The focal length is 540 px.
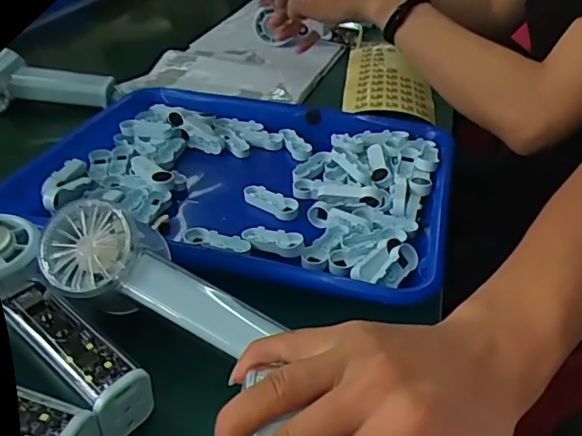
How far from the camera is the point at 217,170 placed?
488 mm

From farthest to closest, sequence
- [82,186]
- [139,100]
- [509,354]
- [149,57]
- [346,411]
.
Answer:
[149,57], [139,100], [82,186], [509,354], [346,411]

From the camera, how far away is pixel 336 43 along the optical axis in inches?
28.91

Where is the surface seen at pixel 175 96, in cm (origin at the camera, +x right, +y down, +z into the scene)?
(-11.7, -12.3, 54.7)

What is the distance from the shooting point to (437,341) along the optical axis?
0.23 metres

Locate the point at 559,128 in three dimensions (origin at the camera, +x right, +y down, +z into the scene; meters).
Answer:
(0.235, -0.078, 0.462)

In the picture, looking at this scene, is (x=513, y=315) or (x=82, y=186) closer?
(x=513, y=315)

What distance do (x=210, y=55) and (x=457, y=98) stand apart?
0.32 meters

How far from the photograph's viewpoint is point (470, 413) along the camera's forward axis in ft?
0.67

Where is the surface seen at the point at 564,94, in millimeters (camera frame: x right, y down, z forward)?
(232, -105, 447)

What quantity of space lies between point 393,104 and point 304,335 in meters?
0.38

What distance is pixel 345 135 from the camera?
496 millimetres

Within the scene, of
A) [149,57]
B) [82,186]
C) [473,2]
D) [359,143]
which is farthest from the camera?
[149,57]

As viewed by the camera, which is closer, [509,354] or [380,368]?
[380,368]

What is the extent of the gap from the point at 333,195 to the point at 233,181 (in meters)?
0.11

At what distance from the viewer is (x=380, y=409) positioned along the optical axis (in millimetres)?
199

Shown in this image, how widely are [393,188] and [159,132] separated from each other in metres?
0.22

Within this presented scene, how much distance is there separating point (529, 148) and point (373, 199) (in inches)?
6.68

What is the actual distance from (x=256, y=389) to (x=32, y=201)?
266 millimetres

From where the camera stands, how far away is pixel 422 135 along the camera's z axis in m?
0.50

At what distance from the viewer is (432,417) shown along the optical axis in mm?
191

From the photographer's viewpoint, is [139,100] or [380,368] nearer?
[380,368]

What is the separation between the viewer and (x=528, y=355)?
232mm
